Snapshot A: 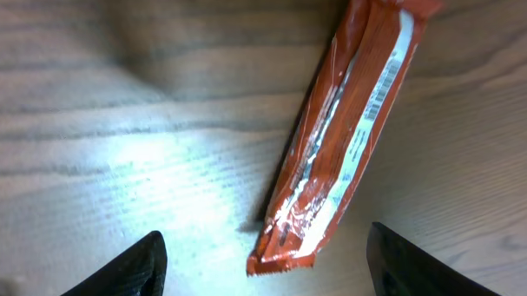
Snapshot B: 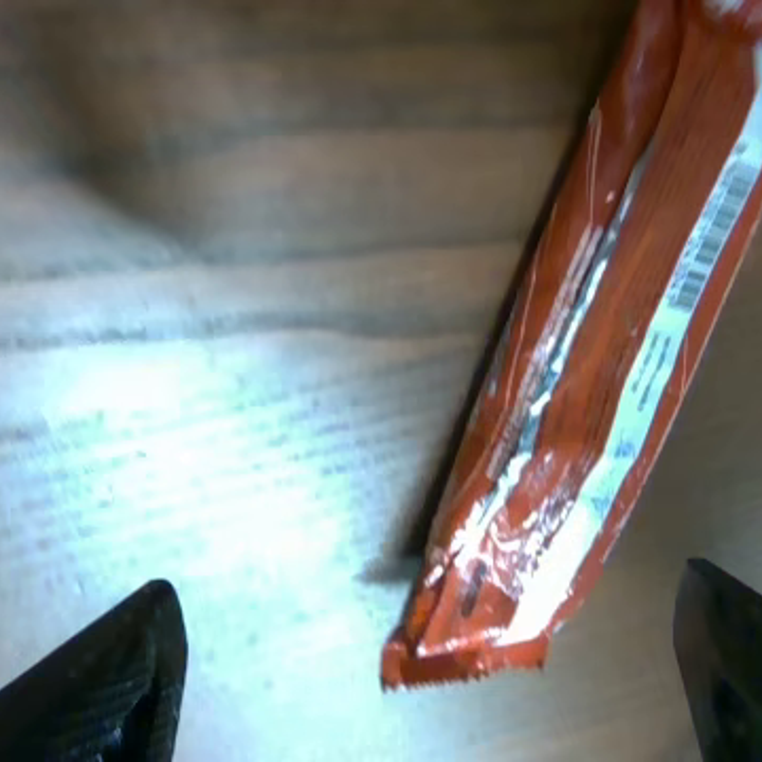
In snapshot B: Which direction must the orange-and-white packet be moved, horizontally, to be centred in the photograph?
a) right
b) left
b

